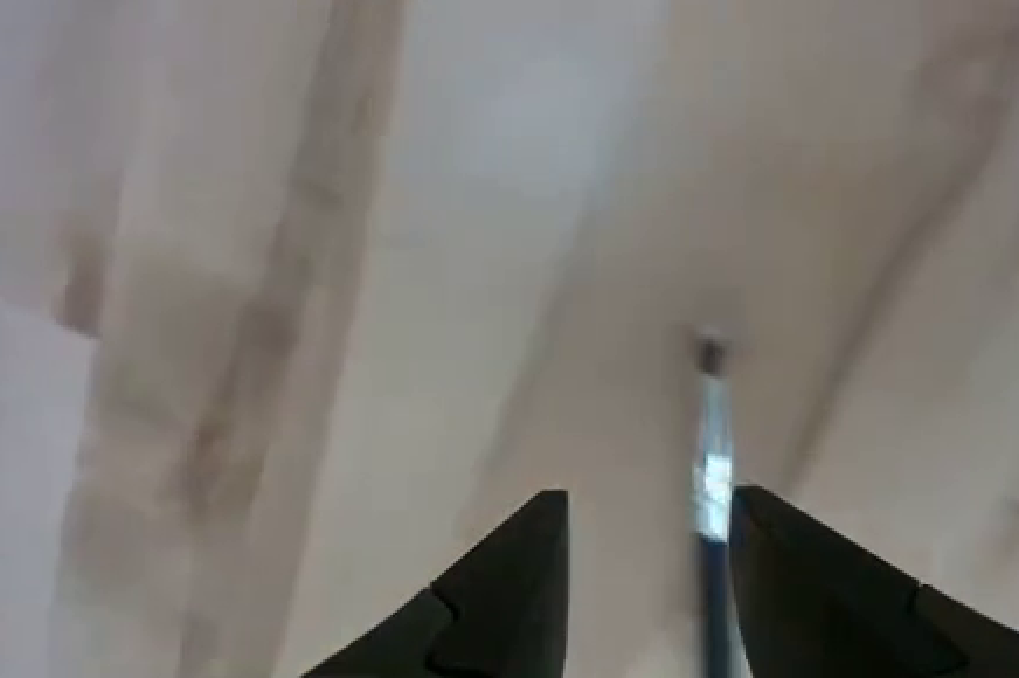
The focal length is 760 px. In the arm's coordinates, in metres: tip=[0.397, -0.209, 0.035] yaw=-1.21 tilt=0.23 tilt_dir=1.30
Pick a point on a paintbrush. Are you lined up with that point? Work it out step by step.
Paintbrush: at (711, 513)
Where the gripper would land: (689, 455)
Offset right in the picture ≈ 0.005 m
Offset up in the picture ≈ -0.012 m
Picture right, in the arm's axes = (cos(yaw), sin(yaw)) = (cos(-1.21), sin(-1.21)) = (0.353, -0.936)
Picture up, in the arm's axes = (-sin(yaw), cos(yaw)) = (0.936, 0.353)
Move = offset right × picture right + offset up × picture up = 0.005 × (0.353, -0.936) + (-0.012) × (0.936, 0.353) = (-0.009, -0.009) m
Goal = tip + move = (0.397, -0.209) + (-0.009, -0.009) = (0.388, -0.218) m
Length of the move = √((-0.009)² + (-0.009)²) = 0.013 m
Lined up (within 0.02 m)? 0.013 < 0.02, so yes
